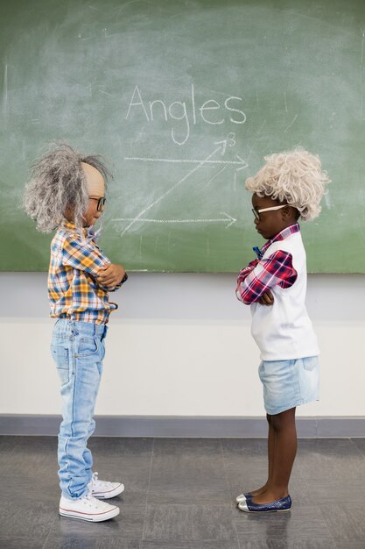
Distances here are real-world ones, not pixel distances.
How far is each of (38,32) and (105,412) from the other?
6.28 feet

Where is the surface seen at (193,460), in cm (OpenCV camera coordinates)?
(5, 86, 306)

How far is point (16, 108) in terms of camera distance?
3199 millimetres

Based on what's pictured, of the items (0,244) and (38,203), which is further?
(0,244)

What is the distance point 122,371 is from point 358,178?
1528mm

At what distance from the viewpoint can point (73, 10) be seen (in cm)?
316

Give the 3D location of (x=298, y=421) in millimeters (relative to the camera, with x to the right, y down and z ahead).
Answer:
(598, 753, 3400)

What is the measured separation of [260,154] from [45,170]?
1.22 meters

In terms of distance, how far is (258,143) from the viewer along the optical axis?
3.21 metres

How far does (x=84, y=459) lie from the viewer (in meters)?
2.49

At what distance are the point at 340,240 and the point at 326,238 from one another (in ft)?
0.23

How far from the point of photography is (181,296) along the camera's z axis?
11.1 ft

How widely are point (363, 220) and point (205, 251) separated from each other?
792 mm

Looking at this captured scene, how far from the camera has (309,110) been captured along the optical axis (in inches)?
126

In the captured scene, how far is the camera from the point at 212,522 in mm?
2412

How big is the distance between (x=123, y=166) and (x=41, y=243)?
1.83 ft

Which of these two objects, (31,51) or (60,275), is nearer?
(60,275)

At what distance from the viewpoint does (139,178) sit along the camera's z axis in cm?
322

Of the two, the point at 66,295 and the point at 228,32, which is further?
the point at 228,32

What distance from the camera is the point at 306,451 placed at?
320 centimetres

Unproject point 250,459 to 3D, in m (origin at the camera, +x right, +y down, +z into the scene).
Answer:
(0.32, 0.86, 3.07)
